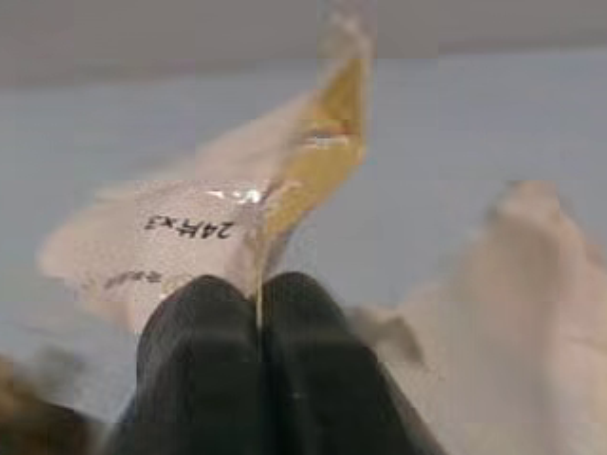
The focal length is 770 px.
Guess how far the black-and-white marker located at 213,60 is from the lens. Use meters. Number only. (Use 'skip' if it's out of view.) skip
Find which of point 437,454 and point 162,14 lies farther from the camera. point 162,14
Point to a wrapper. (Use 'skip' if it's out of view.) 213,224
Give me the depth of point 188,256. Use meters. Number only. 0.132
